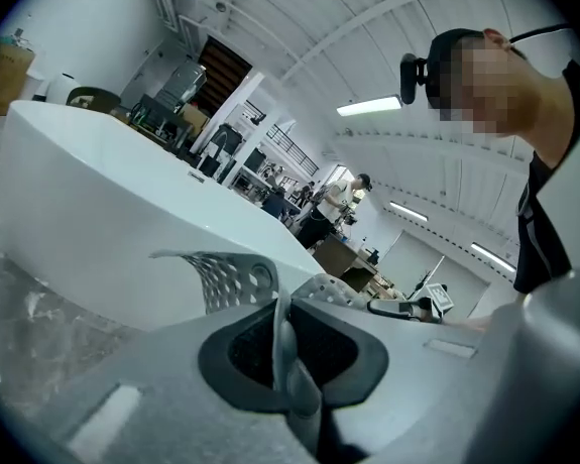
**How far away from the viewer does pixel [330, 120] sit?
1: 3.05m
2: 5.42m
3: 1.72m
4: 9.63m**
1

**I want to know how far pixel [402, 117] is from the camera.
1: 1.00m
2: 1.68m
3: 2.82m**
2

**Is pixel [398, 164] at less than 4m from the camera?
1: No
2: Yes**
2

**Who is nearer to the camera, pixel [342, 189] or pixel [350, 121]?
1: pixel [350, 121]
2: pixel [342, 189]**
2

**Pixel [402, 117] from pixel [243, 92], distance?
1: 1.81m
2: 0.99m
3: 3.31m**
3

**At what distance from the camera does pixel [243, 92] appear?
1: 6.68m
2: 4.21m
3: 2.65m
4: 10.62m**
3

**Camera-to-pixel [273, 110] range?
1: 5.46m
2: 2.58m**
2

